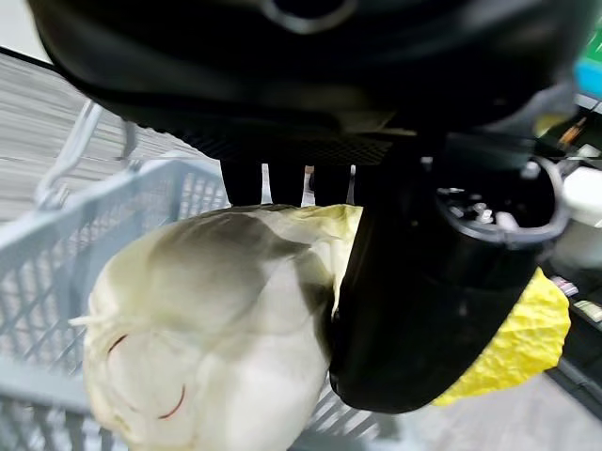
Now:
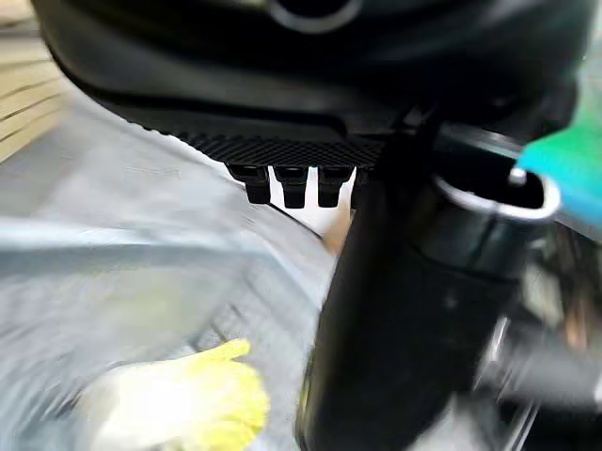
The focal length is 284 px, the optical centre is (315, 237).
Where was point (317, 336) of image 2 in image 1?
moved
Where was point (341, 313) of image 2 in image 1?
on the gripper
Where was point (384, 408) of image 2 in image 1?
on the gripper
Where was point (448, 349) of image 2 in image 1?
on the gripper
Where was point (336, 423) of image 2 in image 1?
on the gripper
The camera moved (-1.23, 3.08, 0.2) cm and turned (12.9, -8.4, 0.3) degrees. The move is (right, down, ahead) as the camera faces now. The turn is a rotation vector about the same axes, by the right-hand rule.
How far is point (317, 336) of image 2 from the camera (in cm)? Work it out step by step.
Match in image 1: it moved, so can't triangulate
Depth ≈ 8.3 cm
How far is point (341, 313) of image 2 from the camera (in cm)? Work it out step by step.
Match in image 1: it moves with the camera, so can't triangulate
Depth ≈ 7.0 cm
